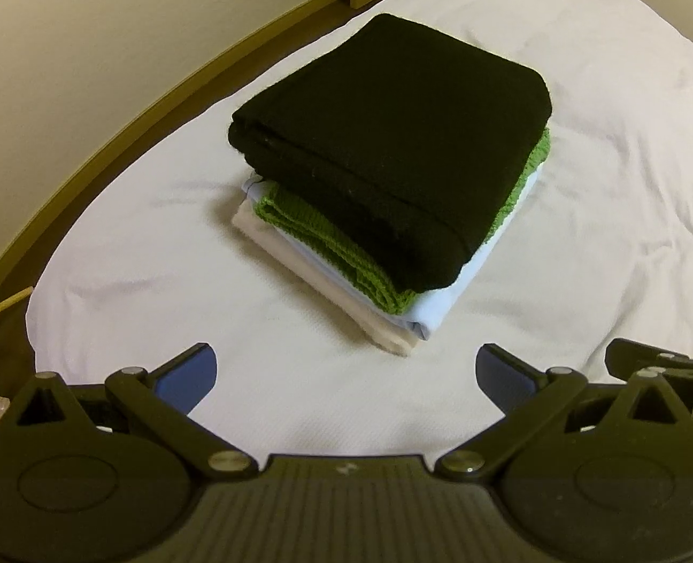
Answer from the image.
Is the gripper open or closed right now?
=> The gripper is open.
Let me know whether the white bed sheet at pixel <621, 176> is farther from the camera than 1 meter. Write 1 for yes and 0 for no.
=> 0
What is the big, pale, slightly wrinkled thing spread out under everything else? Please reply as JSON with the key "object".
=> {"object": "white sheet"}
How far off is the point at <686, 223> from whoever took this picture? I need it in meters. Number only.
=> 0.424
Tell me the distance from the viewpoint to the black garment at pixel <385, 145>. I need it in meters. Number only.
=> 0.288
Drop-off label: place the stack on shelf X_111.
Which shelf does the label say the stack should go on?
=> The label says it should go on shelf X_111.
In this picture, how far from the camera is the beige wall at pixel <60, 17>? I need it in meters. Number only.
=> 0.713
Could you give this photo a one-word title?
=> Folded
